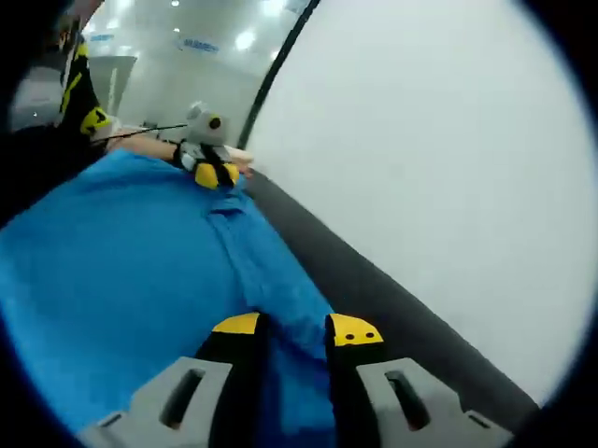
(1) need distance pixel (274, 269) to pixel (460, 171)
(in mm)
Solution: approximately 275 millimetres
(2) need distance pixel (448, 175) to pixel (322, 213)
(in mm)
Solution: approximately 274 millimetres
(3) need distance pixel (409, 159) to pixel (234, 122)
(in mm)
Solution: approximately 917 millimetres
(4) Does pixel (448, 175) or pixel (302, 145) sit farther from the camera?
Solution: pixel (302, 145)
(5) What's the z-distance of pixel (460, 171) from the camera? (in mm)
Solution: approximately 200 millimetres
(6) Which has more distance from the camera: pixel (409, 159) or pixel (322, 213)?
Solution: pixel (322, 213)
